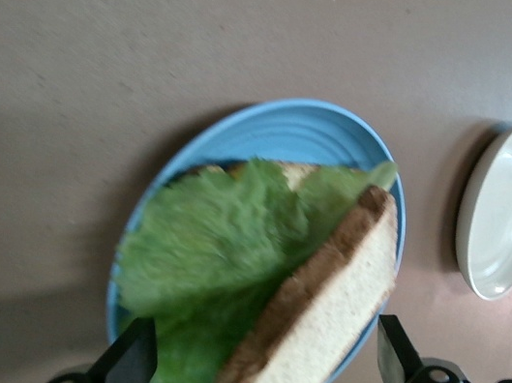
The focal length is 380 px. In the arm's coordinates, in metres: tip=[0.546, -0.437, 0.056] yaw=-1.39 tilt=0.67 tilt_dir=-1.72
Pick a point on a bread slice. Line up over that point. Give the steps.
Bread slice: pixel (314, 319)
Going straight down, the gripper lands at: (244, 302)
Gap right in the image ≈ 0.021 m
Gap up in the image ≈ -0.003 m
Image right, in the arm's axes = (cos(yaw), sin(yaw)) = (cos(-1.39), sin(-1.39)) = (0.180, -0.984)
Image up, in the arm's axes = (-sin(yaw), cos(yaw)) = (0.984, 0.180)
Move = gap right * image right + gap up * image up = 0.021 * (0.180, -0.984) + (-0.003) * (0.984, 0.180) = (0.001, -0.021) m
New position = tip + move = (0.546, -0.437) + (0.001, -0.021) = (0.547, -0.458) m
Length of the move = sqrt(0.001^2 + (-0.021)^2) = 0.021 m
Lined up before moving (within 0.02 m)? 0.021 >= 0.02, so no
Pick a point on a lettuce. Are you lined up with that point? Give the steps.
Lettuce: pixel (222, 236)
Going straight down, the gripper lands at: (244, 302)
Gap right in the image ≈ -0.005 m
Gap up in the image ≈ 0.033 m
Image right, in the arm's axes = (cos(yaw), sin(yaw)) = (cos(-1.39), sin(-1.39)) = (0.180, -0.984)
Image up, in the arm's axes = (-sin(yaw), cos(yaw)) = (0.984, 0.180)
Move = gap right * image right + gap up * image up = -0.005 * (0.180, -0.984) + 0.033 * (0.984, 0.180) = (0.032, 0.011) m
New position = tip + move = (0.546, -0.437) + (0.032, 0.011) = (0.578, -0.426) m
Length of the move = sqrt(0.032^2 + 0.011^2) = 0.034 m
Lined up (within 0.02 m)? 0.034 >= 0.02, so no
